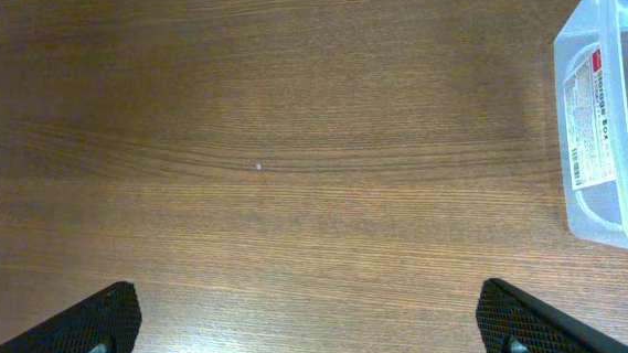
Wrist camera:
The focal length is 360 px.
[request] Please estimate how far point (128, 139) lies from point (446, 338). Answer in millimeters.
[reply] 360 mm.
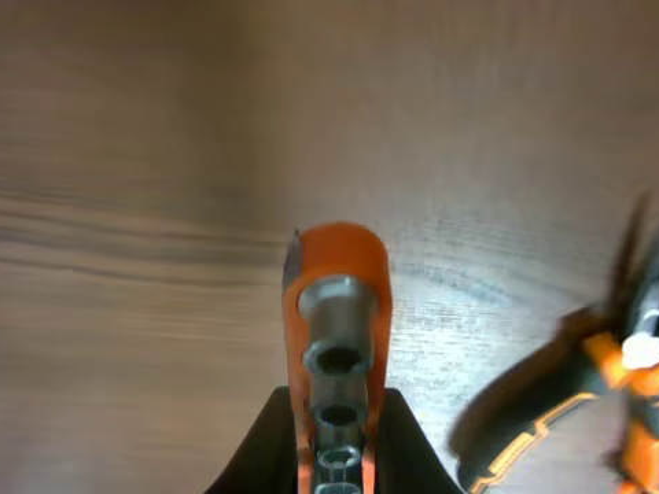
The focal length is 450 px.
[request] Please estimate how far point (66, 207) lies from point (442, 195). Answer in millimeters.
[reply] 143 mm.
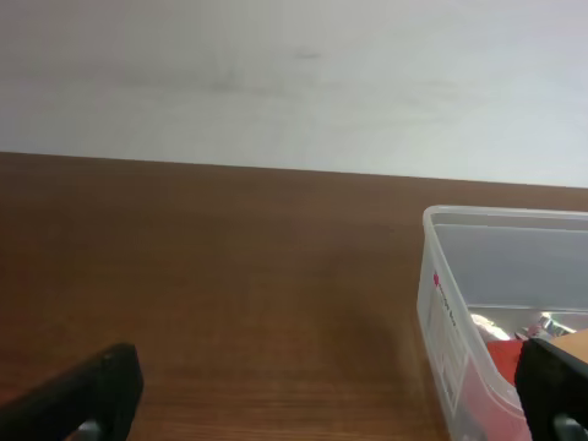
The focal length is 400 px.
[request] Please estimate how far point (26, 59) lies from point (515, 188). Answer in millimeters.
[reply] 743 mm.
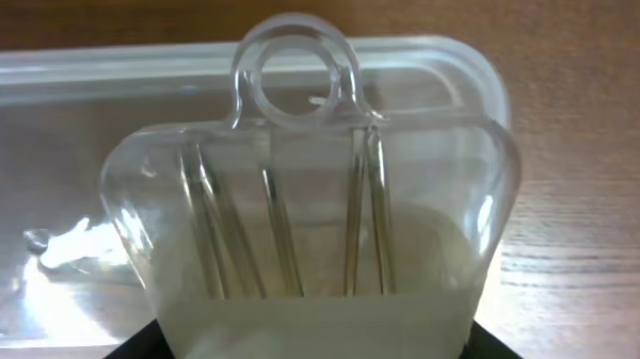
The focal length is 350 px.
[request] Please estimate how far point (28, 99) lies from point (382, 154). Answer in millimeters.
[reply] 192 mm.
